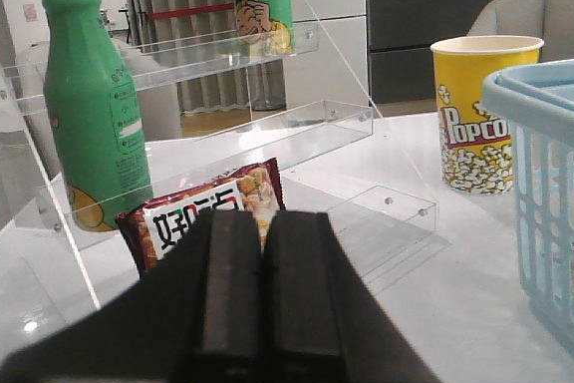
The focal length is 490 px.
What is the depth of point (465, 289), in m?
0.429
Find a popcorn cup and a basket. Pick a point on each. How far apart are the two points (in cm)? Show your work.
Popcorn cup: at (473, 136), depth: about 57.1 cm
Basket: at (537, 97), depth: about 31.0 cm
Gap in the image plane: about 7.6 cm
Depth gap = 57.1 - 31.0 = 26.1 cm
Straight-line distance = sqrt(gap in the image plane^2 + depth gap^2) = sqrt(7.6^2 + 26.1^2) = 27.2 cm
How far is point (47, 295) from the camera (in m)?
0.487
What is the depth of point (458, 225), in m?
0.534
